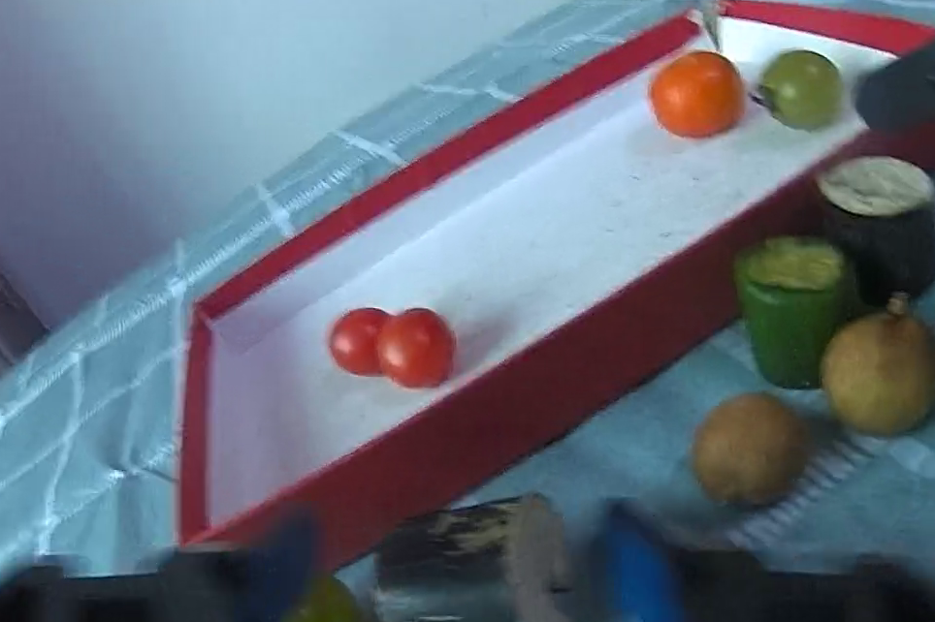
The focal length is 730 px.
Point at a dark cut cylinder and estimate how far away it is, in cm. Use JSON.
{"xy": [463, 580], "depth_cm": 13.7}
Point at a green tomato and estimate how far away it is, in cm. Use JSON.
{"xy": [802, 86], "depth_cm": 24.9}
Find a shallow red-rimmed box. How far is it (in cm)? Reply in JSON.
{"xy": [576, 239], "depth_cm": 28.0}
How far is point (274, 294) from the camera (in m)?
0.34
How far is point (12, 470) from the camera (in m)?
0.38
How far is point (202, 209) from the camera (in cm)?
117.5
